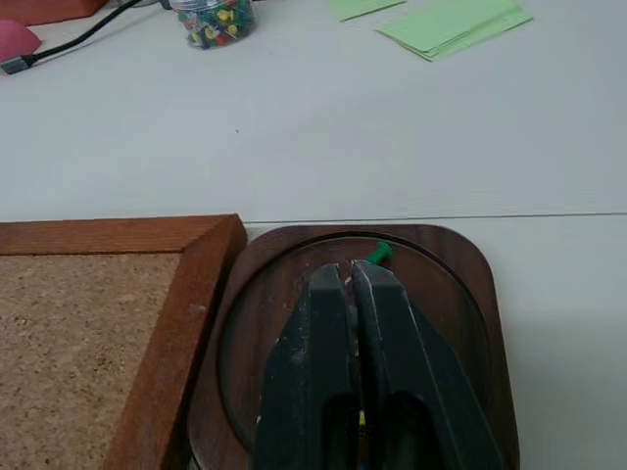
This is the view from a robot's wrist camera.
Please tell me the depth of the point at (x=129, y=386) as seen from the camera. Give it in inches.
4.8 inches.

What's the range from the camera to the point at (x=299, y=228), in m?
0.150 meters.

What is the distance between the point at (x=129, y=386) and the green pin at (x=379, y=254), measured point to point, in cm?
9.2 centimeters.

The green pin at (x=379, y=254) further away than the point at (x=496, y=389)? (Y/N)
Y.

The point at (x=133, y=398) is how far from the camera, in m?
0.117 meters.

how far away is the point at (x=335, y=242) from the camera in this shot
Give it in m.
0.144 meters.

